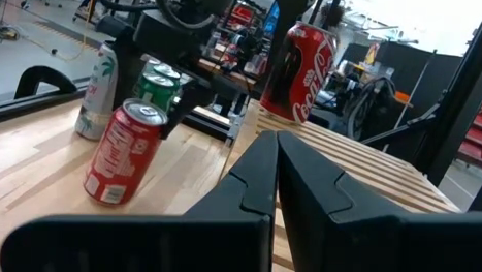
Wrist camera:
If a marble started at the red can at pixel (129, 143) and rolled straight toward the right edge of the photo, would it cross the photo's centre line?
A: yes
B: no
A: yes
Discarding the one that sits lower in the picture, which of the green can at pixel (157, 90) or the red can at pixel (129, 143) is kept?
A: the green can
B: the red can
A: the green can
